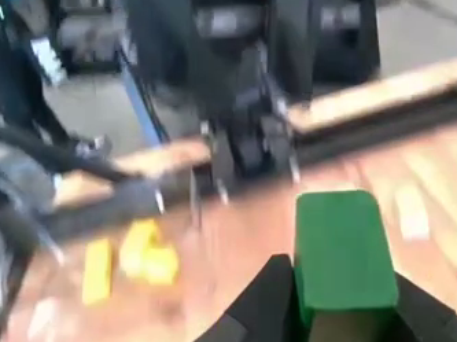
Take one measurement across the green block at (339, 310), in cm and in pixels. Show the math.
Actual size: about 1.6 cm
Edge pixels: (300, 310), (393, 312)
Size in the image = sqrt((393 - 300)^2 + (312 - 310)^2) = 93 px
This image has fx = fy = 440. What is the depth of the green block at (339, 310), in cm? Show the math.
Distance from the camera = focal length * actual size / size in the image = 440 * 1.6 / 93 = 7.6 cm
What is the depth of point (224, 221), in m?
0.588
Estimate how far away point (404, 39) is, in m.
2.940
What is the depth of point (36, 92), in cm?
185.3
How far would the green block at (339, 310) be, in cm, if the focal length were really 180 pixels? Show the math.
Distance from the camera = focal length * actual size / size in the image = 180 * 1.6 / 93 = 3.1 cm
